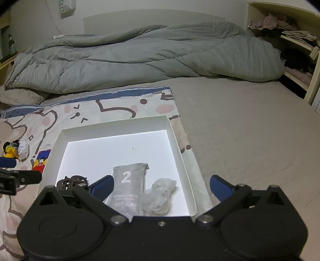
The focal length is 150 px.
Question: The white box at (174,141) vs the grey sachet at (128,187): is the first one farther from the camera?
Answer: Yes

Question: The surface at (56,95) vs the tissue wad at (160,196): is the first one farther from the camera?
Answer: Yes

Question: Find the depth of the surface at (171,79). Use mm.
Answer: 698 mm

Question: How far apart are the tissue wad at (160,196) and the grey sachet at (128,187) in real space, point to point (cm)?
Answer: 7 cm

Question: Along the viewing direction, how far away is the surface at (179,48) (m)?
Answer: 0.66 m

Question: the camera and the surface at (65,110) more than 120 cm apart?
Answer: No

